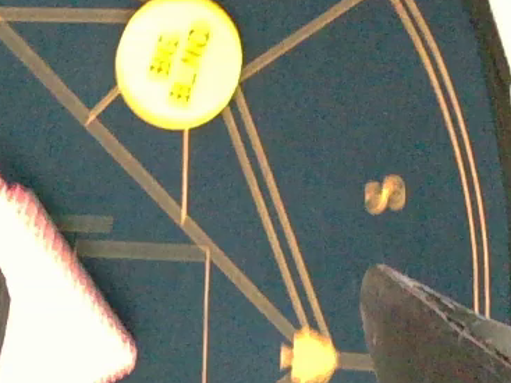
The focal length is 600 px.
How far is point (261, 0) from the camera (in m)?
0.242
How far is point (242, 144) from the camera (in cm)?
25.3
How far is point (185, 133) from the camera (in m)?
0.254
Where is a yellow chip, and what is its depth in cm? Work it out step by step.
Pixel: (177, 57)
Opposite edges: (116, 60), (241, 60)
Apparent span = 241 - 116 = 125 px
Actual span ≈ 5.1 cm
Depth = focal length × actual span / apparent span = 600 × 5.1 / 125 = 24.5 cm
